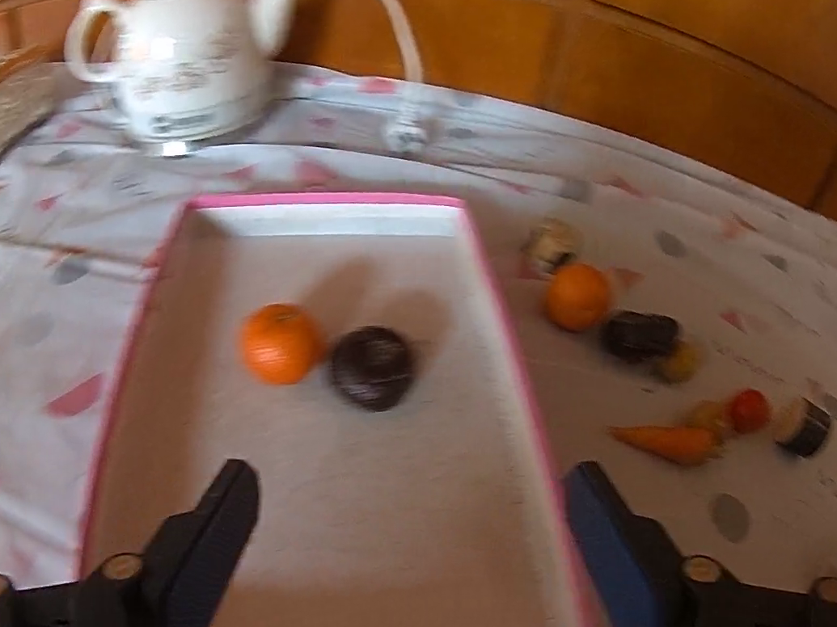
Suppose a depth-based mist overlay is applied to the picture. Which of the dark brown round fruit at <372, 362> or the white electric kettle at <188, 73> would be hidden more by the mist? the white electric kettle
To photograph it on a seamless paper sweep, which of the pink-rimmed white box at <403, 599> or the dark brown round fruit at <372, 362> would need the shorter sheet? the dark brown round fruit
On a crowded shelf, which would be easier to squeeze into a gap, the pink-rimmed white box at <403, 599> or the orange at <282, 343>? the orange
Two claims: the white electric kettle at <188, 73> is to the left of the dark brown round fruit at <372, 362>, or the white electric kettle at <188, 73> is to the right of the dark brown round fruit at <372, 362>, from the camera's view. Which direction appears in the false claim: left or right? right
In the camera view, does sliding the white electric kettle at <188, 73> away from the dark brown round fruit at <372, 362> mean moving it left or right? left
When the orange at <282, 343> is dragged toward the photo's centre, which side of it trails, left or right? left
